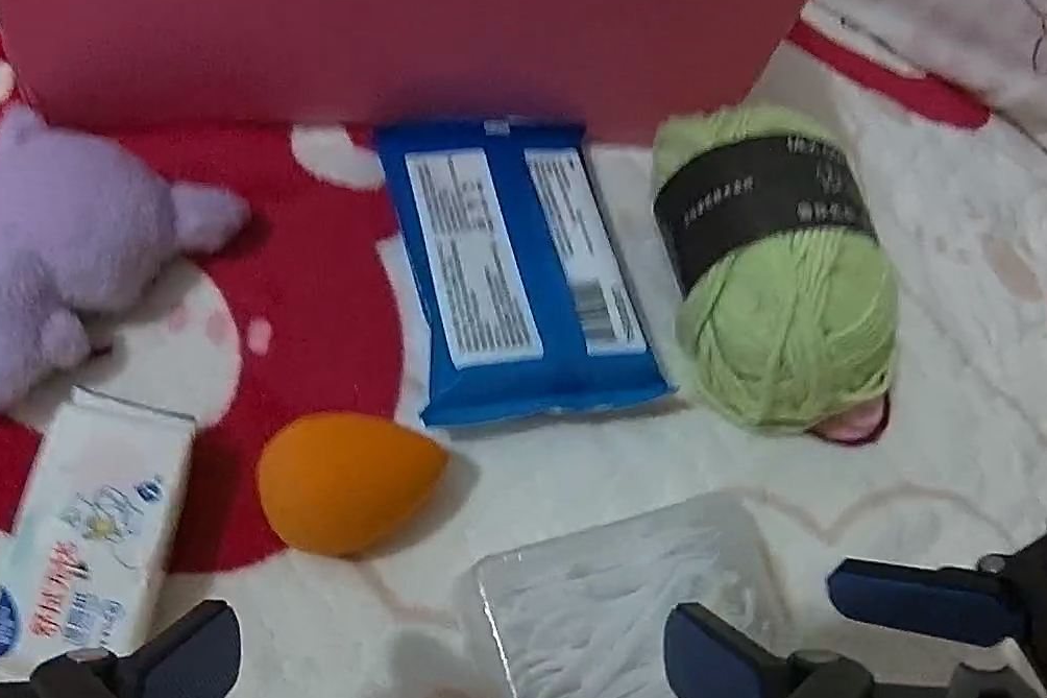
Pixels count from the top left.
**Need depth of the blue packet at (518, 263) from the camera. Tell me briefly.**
The depth of the blue packet at (518, 263) is 0.254 meters.

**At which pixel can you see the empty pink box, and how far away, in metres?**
(384, 7), 0.219 meters

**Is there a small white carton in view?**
Yes

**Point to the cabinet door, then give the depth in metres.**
I can't spot any cabinet door.

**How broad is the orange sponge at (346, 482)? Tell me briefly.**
For the orange sponge at (346, 482), the width is 0.049 meters.

